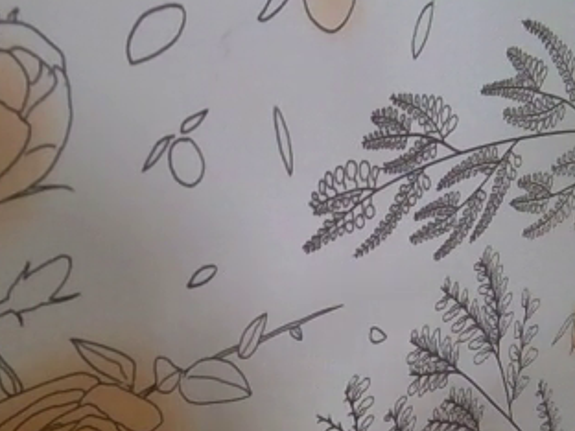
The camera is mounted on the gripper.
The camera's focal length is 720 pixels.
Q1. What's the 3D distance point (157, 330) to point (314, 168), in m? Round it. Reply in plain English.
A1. Roughly 0.03 m.

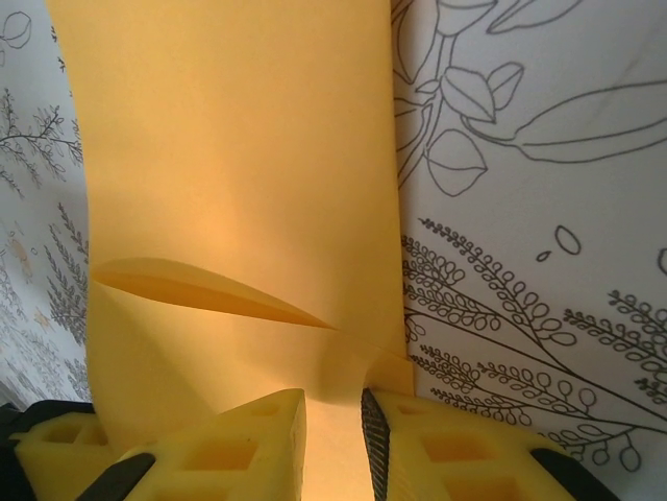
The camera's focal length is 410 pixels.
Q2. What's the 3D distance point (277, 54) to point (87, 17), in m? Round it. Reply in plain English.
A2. Roughly 0.06 m.

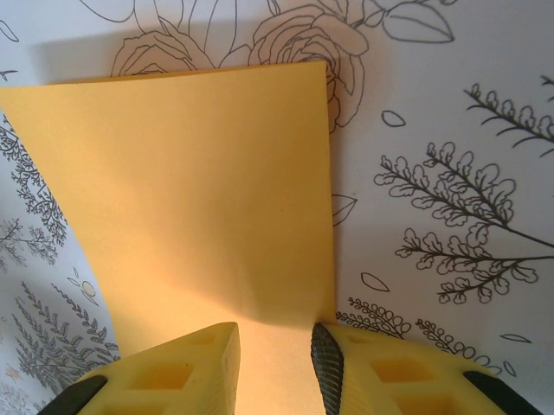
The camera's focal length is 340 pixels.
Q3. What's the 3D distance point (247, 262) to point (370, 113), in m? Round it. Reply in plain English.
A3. Roughly 0.05 m.

